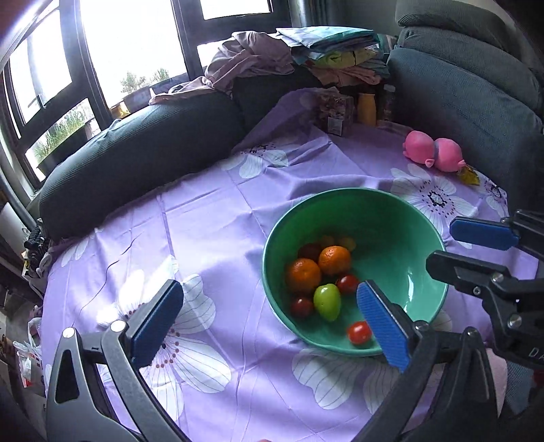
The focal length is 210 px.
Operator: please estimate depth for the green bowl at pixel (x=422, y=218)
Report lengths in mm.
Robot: 206 millimeters
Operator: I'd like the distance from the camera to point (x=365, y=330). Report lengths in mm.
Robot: 183 millimeters
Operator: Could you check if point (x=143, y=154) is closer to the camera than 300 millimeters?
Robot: no
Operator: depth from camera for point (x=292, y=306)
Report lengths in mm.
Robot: 229 millimeters
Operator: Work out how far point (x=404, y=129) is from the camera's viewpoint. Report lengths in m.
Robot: 0.542 meters
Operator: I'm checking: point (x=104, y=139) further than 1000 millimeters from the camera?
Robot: no
